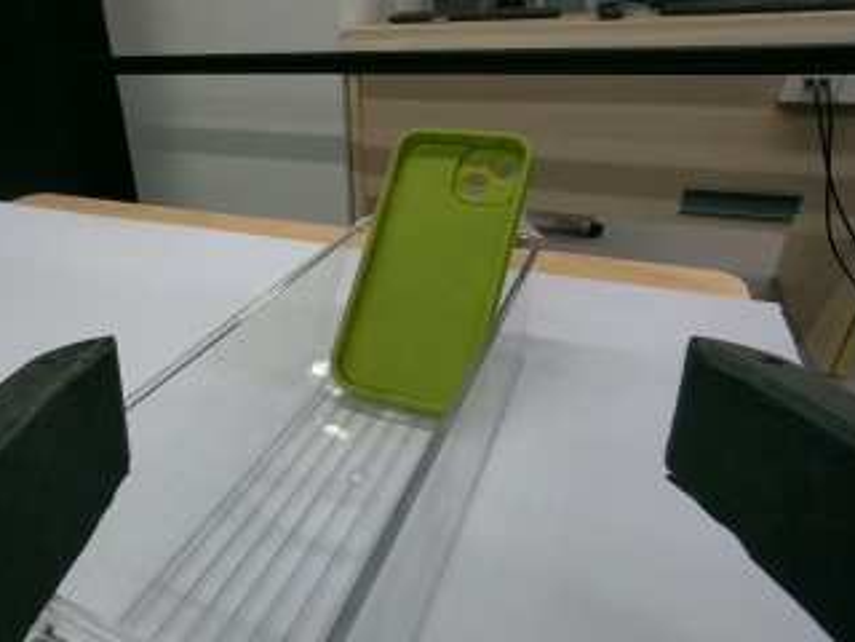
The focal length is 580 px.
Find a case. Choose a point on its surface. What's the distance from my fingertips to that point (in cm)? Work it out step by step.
Where the fingertips would meet: at (389, 354), depth ≈ 11.2 cm
Case: at (434, 268), depth ≈ 30.2 cm
Forward = object depth − fingertip depth = 30.2 − 11.2 = 19.0 cm
Right of the fingertips ≈ 3.8 cm
Down from the fingertips ≈ -3.3 cm
Straight-line distance = √(forward² + right² + down²) = √(19.0² + 3.8² + (-3.3)²) = 19.7 cm
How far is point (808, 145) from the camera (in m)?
1.139
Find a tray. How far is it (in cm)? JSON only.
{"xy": [313, 522], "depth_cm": 22.8}
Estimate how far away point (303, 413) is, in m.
0.289
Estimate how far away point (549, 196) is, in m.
1.410
